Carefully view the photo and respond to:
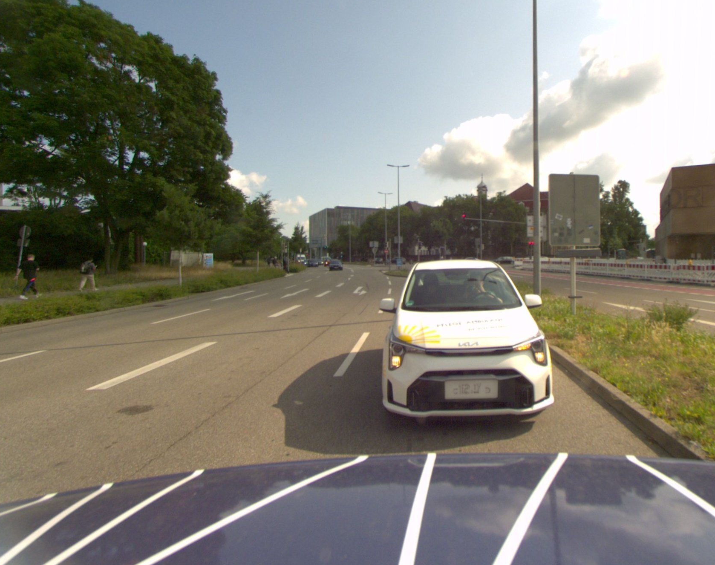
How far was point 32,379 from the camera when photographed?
283 inches

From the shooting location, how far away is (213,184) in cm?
3117

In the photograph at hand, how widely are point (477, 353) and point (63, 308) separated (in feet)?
47.2

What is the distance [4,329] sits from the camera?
475 inches

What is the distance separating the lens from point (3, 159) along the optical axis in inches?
1098

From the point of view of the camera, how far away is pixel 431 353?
11.0 ft

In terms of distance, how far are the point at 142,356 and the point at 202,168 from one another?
78.8 feet

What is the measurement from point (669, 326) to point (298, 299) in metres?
13.8

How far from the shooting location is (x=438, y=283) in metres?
4.58

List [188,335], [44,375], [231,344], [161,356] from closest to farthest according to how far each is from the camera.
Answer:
[44,375], [161,356], [231,344], [188,335]

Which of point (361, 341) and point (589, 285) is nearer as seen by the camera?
point (361, 341)

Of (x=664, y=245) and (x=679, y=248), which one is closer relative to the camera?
(x=679, y=248)

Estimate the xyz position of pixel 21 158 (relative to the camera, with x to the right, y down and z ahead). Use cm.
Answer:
(-1781, -688, 2490)

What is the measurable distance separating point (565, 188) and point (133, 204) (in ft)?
92.2

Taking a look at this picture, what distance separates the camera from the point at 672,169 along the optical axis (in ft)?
75.4

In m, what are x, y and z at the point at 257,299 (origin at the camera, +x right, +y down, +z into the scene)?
(-4.19, 0.71, 18.65)

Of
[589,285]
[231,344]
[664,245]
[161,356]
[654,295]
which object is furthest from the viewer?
[664,245]

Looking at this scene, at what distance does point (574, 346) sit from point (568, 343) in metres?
0.12

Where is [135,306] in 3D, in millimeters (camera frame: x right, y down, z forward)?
(-7833, 814, 16220)

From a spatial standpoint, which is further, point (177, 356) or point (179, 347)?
point (179, 347)

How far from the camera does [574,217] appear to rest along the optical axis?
7712 millimetres

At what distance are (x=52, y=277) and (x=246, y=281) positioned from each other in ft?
41.3

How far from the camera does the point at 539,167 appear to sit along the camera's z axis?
9884 millimetres
